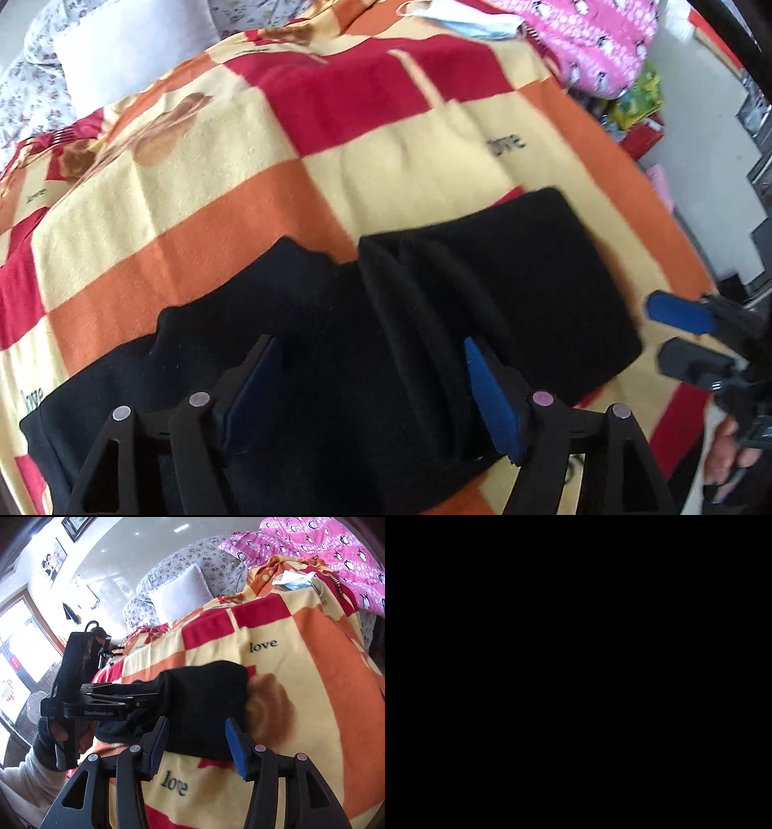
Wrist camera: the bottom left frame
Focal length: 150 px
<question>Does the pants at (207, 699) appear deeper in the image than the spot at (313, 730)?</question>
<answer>yep</answer>
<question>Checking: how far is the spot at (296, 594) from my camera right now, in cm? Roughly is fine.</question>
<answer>22 cm</answer>
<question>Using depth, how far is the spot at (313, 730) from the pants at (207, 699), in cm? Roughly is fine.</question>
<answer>13 cm</answer>
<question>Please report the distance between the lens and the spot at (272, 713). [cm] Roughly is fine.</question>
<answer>16 cm</answer>
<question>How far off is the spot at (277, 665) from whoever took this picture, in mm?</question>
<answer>197 mm</answer>
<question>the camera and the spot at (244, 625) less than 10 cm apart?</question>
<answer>nope</answer>
